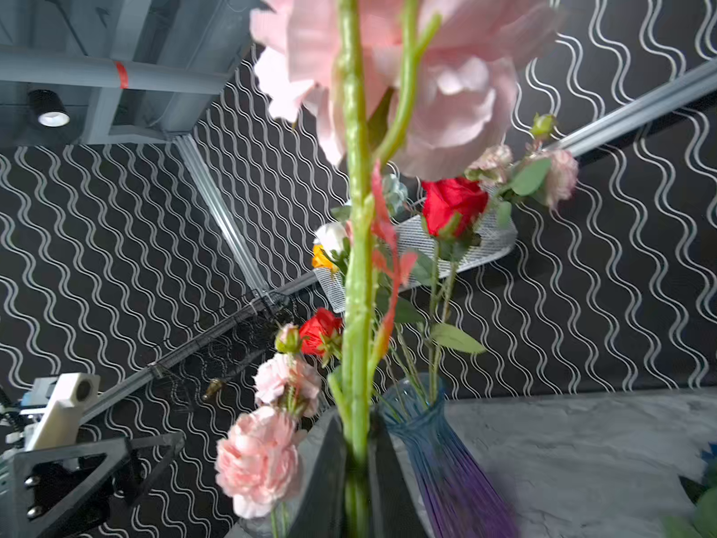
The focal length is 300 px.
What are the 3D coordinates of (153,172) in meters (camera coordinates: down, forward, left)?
(-0.262, 0.874, 0.598)

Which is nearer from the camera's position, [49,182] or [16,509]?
[16,509]

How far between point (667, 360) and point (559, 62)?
0.47m

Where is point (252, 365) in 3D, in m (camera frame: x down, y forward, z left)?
(0.271, 0.919, 0.324)

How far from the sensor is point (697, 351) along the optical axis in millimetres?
459

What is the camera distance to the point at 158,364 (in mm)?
717

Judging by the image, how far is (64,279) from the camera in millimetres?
660

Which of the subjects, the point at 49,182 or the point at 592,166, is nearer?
the point at 592,166

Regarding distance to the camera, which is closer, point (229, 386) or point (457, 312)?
point (457, 312)

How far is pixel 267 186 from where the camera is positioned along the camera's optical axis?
2.828ft

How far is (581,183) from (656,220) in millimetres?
110

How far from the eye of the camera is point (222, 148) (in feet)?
2.98

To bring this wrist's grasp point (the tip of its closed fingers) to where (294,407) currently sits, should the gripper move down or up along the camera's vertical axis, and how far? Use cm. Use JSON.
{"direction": "down", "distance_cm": 8.3}

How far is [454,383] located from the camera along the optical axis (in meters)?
0.73

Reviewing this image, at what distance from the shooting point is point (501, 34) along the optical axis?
0.07 meters

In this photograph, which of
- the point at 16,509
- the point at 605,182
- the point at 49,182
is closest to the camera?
the point at 16,509

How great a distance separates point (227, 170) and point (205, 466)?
0.77 meters

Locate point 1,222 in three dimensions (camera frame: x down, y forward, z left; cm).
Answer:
(-8.9, 61.3, 73.1)

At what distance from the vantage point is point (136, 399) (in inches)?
27.42

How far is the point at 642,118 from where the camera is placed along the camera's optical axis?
1.268ft

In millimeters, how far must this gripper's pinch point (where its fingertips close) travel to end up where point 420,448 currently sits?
337

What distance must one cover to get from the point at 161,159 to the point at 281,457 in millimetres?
958

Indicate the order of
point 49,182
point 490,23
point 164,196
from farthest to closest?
point 164,196
point 49,182
point 490,23

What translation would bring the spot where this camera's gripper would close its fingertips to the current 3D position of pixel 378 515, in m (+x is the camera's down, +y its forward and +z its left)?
(-0.006, -0.039, -0.003)

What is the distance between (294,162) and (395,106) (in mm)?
763

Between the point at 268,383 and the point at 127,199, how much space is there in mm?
760

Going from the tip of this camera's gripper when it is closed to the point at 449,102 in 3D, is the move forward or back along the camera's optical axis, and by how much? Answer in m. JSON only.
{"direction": "back", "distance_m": 0.019}
